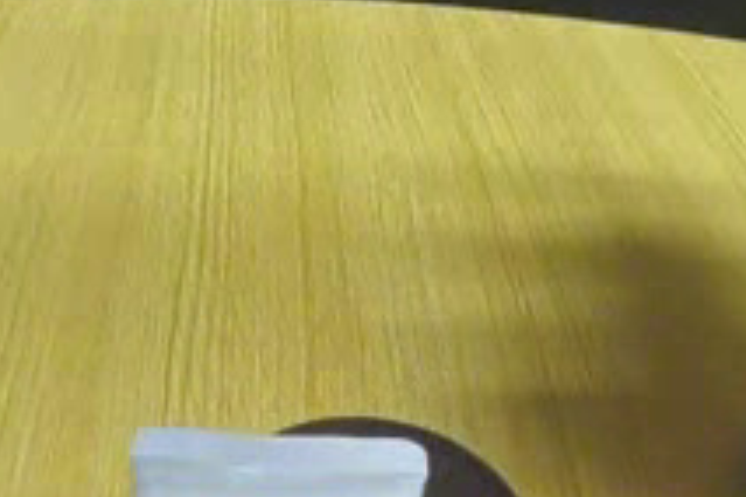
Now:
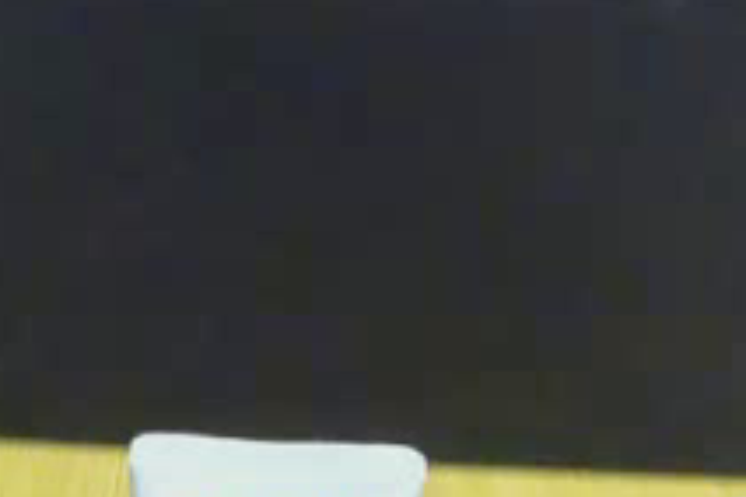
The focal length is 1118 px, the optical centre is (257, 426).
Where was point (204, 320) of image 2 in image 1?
out of view
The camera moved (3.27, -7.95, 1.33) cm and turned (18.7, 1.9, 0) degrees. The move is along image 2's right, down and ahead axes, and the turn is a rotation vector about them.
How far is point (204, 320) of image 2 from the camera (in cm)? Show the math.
Match in image 1: out of view, so can't triangulate
Depth ~ 59.7 cm
